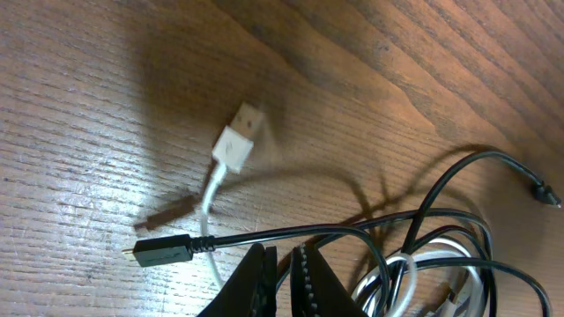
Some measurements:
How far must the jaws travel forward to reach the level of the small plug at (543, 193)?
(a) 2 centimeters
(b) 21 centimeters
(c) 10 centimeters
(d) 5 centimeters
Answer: c
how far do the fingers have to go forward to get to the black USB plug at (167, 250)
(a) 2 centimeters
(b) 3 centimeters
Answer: a
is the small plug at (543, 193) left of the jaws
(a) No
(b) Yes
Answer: a
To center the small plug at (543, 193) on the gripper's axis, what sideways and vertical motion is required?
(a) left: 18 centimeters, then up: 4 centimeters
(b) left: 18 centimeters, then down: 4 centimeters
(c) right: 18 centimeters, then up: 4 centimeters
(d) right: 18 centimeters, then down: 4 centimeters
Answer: d
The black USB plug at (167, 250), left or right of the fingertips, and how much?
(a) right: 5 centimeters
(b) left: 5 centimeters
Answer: b
